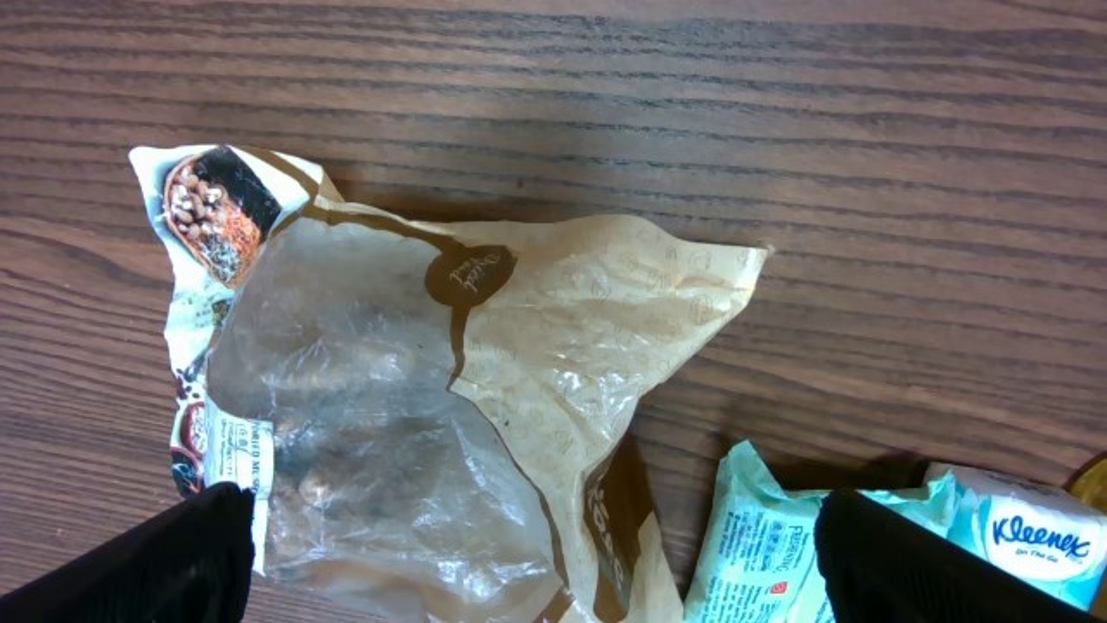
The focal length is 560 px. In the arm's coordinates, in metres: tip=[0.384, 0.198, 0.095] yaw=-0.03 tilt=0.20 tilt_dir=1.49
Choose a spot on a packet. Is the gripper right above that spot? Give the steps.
Packet: pixel (758, 585)
Where the gripper would land: (546, 420)
Gap right in the picture ≈ 0.069 m
Gap up in the picture ≈ -0.073 m
Picture right, in the arm's axes = (cos(yaw), sin(yaw)) = (cos(-0.03), sin(-0.03)) = (1.000, -0.030)
Picture up, in the arm's axes = (-sin(yaw), cos(yaw)) = (0.030, 1.000)
Move = gap right × picture right + gap up × picture up = 0.069 × (1.000, -0.030) + (-0.073) × (0.030, 1.000) = (0.067, -0.075) m
Target = tip + move = (0.384, 0.198) + (0.067, -0.075) = (0.451, 0.123) m
Length of the move = √(0.067² + (-0.075)²) = 0.101 m
Lined up (within 0.02 m)? 0.101 ≥ 0.02, so no
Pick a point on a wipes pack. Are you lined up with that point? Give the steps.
Wipes pack: pixel (1024, 525)
Where the gripper would land: (546, 420)
Gap right in the picture ≈ 0.152 m
Gap up in the picture ≈ -0.049 m
Picture right, in the arm's axes = (cos(yaw), sin(yaw)) = (cos(-0.03), sin(-0.03)) = (1.000, -0.030)
Picture up, in the arm's axes = (-sin(yaw), cos(yaw)) = (0.030, 1.000)
Move = gap right × picture right + gap up × picture up = 0.152 × (1.000, -0.030) + (-0.049) × (0.030, 1.000) = (0.151, -0.054) m
Target = tip + move = (0.384, 0.198) + (0.151, -0.054) = (0.535, 0.144) m
Length of the move = √(0.151² + (-0.054)²) = 0.160 m
Lined up (within 0.02 m)? 0.160 ≥ 0.02, so no
